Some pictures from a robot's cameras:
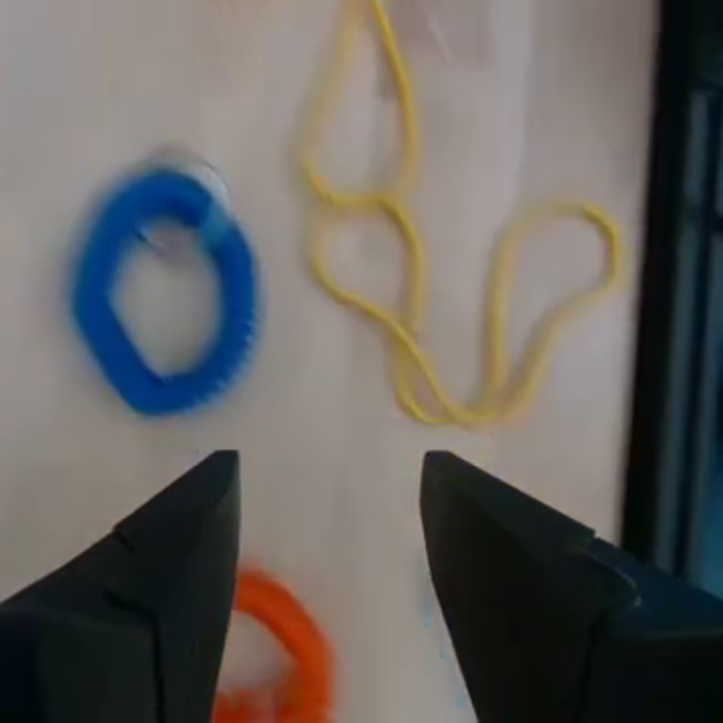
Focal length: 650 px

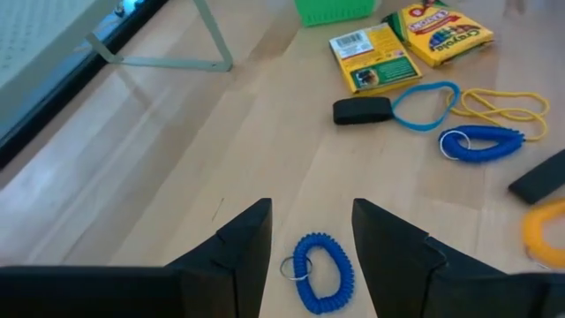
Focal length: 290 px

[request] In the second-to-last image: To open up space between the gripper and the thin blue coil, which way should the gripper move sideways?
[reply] right
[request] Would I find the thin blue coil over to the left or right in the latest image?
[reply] right
